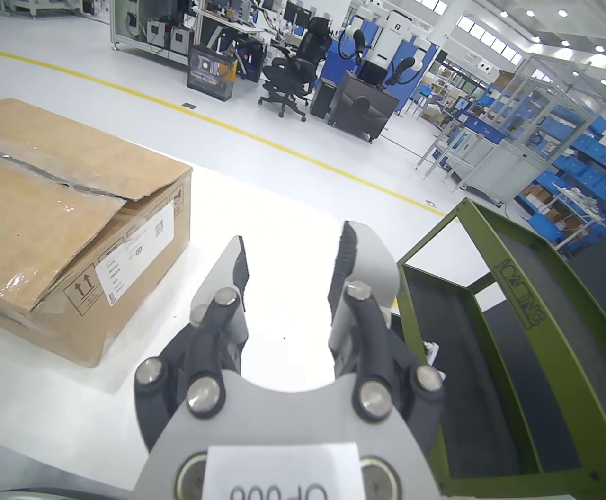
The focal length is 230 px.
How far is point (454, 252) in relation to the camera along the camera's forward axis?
82.25 inches

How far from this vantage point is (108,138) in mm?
311

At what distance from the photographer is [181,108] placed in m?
2.09

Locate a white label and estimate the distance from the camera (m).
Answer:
[135, 258], 0.281 m

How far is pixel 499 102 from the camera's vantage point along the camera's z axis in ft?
14.20

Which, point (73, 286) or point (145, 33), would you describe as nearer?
point (73, 286)

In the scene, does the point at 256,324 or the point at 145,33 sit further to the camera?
the point at 145,33

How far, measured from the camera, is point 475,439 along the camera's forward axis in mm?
547

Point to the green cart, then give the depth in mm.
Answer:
(474,293), 904 mm

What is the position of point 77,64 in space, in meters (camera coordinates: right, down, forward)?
(-2.126, -1.761, 2.001)

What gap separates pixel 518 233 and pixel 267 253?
2.730 ft

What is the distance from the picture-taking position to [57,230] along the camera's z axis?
0.20 m

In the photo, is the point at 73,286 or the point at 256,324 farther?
the point at 256,324

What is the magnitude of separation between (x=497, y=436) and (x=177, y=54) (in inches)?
155.92

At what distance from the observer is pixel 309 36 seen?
2542 mm

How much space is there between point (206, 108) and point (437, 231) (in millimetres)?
2450

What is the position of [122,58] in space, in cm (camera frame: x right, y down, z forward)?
(-198.1, -213.9, 241.6)

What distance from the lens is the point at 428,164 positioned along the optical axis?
376.6 cm

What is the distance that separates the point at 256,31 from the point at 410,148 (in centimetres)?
305.4
